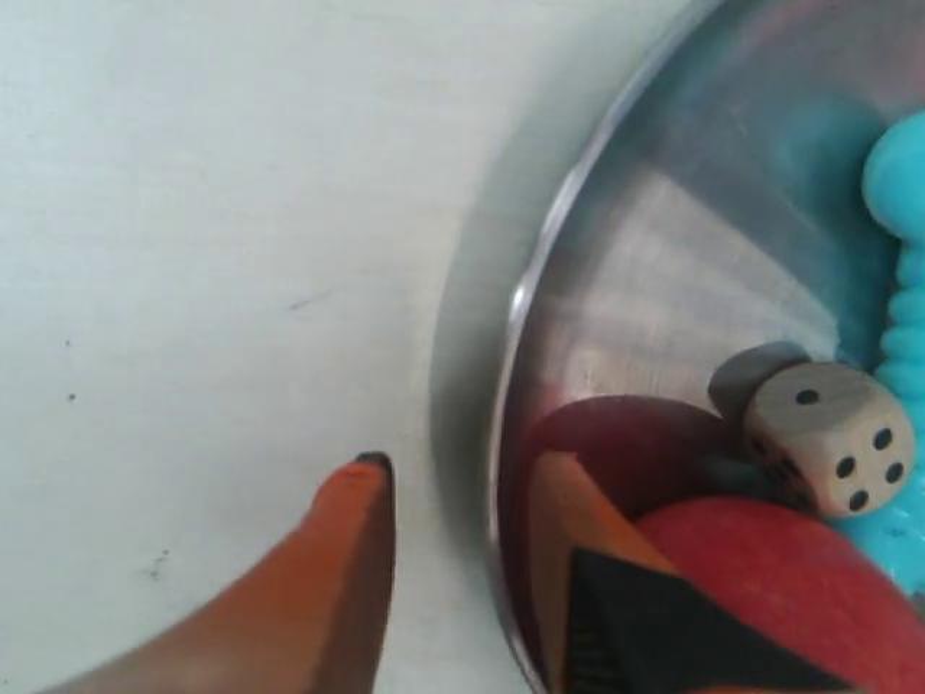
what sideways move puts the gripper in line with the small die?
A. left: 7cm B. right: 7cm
B
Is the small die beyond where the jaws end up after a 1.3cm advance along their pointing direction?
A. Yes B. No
A
